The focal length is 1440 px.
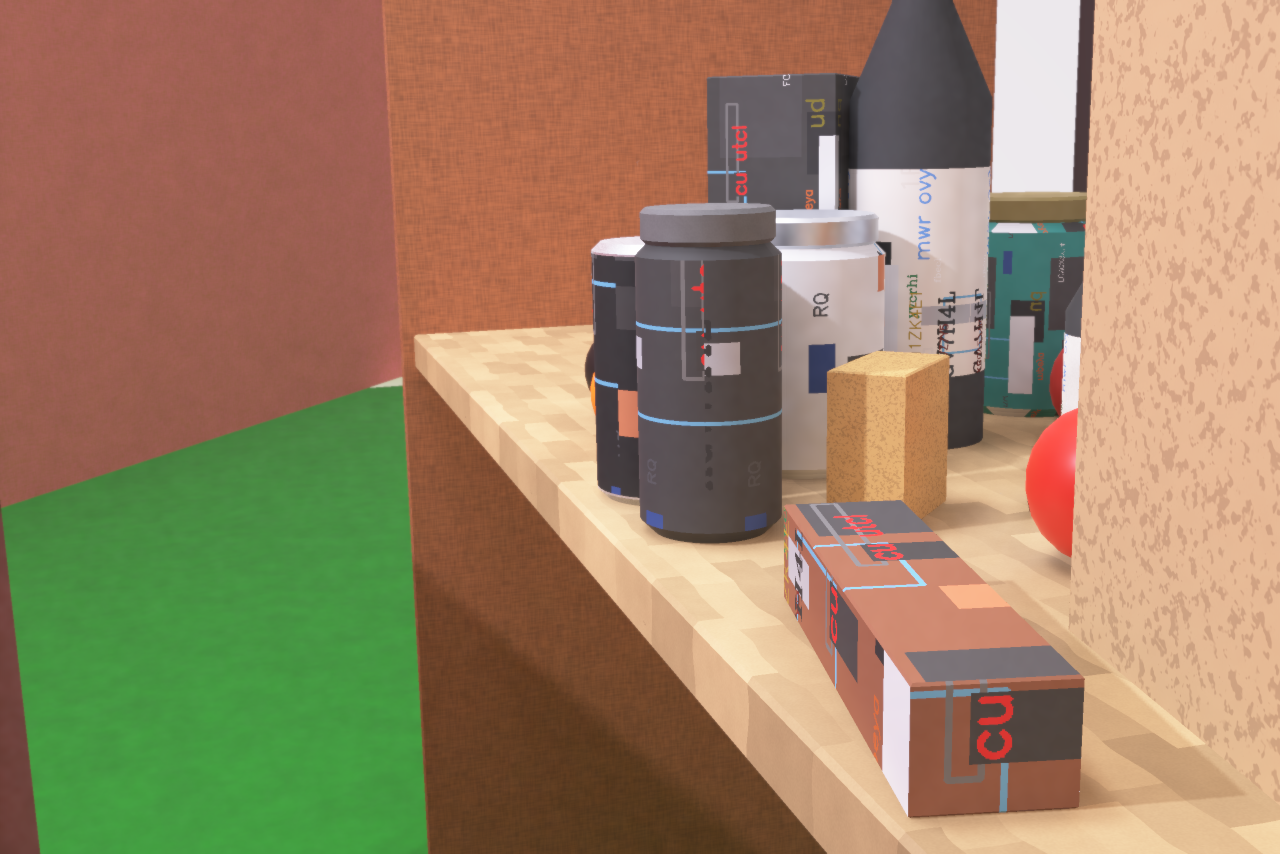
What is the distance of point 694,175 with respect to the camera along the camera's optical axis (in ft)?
4.304

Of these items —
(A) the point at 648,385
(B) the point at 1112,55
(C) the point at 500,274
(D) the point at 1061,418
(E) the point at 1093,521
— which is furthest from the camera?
(C) the point at 500,274

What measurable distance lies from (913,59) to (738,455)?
27.0 cm

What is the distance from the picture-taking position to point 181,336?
413.7cm

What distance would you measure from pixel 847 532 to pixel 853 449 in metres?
0.134

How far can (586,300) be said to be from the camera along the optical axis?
1306 millimetres

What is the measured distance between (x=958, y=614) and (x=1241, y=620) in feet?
0.244

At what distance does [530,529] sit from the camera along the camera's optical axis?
1.333m

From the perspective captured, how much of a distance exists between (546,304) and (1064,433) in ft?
2.599

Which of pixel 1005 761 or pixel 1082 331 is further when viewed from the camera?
pixel 1082 331

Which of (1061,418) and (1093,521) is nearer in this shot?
(1093,521)

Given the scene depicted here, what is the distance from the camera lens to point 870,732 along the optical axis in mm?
404

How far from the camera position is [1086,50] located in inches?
55.18

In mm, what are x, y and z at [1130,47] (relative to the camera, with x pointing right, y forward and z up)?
(148, 434, 115)

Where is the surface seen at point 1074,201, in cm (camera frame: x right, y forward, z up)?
(25.2, 83.5, 13.1)

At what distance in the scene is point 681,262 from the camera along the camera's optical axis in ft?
1.918

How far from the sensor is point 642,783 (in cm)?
141.5

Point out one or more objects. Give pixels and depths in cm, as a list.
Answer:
- jar (709, 371): 59.1 cm
